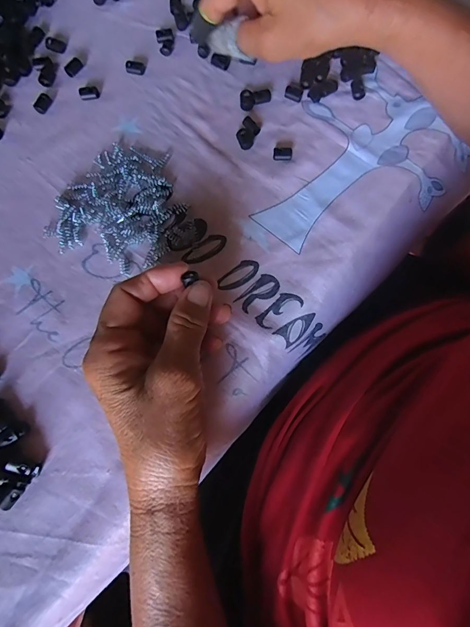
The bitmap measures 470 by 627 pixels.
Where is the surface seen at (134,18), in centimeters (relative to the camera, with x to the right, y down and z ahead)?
(-9.2, -27.1, 32.5)

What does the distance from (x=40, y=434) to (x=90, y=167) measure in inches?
8.04

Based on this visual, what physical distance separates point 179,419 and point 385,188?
0.237 metres

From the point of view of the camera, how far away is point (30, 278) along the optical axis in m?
0.275

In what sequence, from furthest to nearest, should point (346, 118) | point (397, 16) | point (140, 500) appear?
point (346, 118), point (397, 16), point (140, 500)

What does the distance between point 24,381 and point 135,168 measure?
0.593ft

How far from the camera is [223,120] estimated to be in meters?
0.302

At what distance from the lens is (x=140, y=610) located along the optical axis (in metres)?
0.184

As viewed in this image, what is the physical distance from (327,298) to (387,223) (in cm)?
8.0

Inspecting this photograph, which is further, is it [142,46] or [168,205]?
[142,46]

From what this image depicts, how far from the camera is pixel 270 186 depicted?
28.8cm

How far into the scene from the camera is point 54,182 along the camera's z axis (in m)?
0.292

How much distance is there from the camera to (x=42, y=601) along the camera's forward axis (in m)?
0.226

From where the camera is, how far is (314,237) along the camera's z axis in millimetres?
279

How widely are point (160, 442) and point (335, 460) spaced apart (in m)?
0.112

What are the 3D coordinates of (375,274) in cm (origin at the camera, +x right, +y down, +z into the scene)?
(11.7, -3.3, 30.0)

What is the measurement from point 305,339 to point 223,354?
65 mm

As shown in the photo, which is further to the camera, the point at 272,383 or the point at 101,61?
the point at 101,61

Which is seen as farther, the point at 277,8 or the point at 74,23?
the point at 74,23

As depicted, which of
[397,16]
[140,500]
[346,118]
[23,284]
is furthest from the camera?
[346,118]

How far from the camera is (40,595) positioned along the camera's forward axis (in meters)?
0.227

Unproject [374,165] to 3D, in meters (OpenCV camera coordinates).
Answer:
(0.114, -0.121, 0.291)

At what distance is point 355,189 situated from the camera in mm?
288
